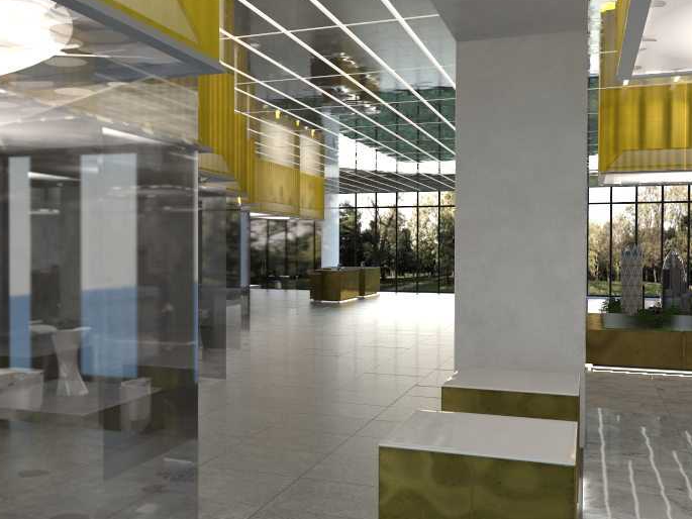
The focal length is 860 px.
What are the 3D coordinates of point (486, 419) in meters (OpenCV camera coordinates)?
(1.11, 1.32, 7.47)

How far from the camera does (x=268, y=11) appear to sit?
481 inches

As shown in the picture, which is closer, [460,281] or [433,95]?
[460,281]

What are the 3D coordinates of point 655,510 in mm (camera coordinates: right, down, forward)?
(2940, 2461, 9218)

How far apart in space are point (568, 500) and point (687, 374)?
1446cm

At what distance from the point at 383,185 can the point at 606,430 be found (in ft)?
113

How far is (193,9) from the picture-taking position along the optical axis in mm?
5867

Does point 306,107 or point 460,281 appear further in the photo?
point 306,107

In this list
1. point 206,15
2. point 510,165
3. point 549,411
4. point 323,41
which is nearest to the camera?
point 206,15

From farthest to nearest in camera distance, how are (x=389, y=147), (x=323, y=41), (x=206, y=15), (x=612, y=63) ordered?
(x=389, y=147)
(x=612, y=63)
(x=323, y=41)
(x=206, y=15)

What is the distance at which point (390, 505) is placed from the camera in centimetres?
635

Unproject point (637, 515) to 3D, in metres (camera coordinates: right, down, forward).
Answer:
(2.72, 2.46, 9.01)

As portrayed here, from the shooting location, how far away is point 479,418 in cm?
750

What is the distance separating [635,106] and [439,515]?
585 inches

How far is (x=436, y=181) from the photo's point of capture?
146 ft

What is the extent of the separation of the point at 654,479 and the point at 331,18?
734cm

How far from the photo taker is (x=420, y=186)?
47876 mm

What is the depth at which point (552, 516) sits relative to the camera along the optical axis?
6095 mm

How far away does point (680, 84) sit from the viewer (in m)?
19.1

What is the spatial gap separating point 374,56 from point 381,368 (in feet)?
22.4

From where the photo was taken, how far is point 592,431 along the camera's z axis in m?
13.0

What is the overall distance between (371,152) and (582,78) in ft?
63.0

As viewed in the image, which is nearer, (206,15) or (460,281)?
(206,15)
